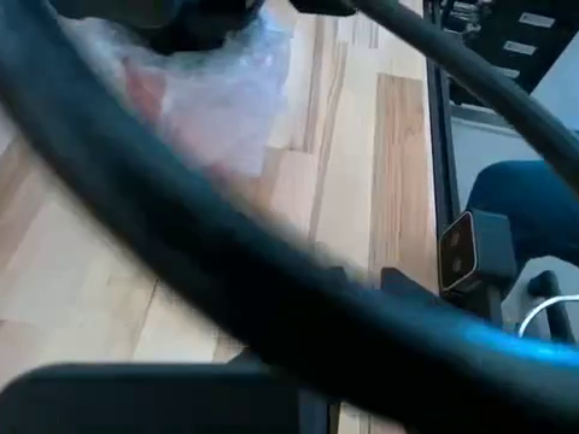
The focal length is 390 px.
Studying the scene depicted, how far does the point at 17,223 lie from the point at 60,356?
3.82 inches

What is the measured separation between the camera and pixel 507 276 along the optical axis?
8.40 inches

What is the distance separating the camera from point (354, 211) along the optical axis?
290 mm

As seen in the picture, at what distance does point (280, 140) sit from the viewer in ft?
1.057

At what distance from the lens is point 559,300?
0.932 metres

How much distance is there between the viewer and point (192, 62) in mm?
225

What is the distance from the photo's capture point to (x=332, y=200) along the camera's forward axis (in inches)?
11.57

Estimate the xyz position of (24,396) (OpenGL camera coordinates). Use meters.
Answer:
(-0.023, -0.016, -0.037)

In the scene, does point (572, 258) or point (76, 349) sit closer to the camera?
point (76, 349)

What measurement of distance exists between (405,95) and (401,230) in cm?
15.1

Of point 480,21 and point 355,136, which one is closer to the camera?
point 355,136

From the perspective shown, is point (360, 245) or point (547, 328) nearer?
point (360, 245)

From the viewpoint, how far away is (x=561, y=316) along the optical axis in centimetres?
95.9

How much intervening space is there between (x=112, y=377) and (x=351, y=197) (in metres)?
0.269

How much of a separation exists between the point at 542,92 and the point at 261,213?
1773 mm

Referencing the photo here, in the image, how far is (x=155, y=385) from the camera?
35mm

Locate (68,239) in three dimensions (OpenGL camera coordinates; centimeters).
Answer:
(-14.1, -1.4, -26.5)
